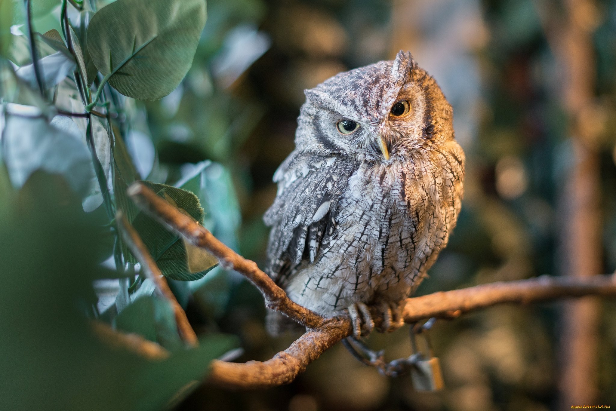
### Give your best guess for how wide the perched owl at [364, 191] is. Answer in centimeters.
The perched owl at [364, 191]: about 11.1 centimeters.

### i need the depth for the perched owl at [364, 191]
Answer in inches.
It's 10.9 inches away.

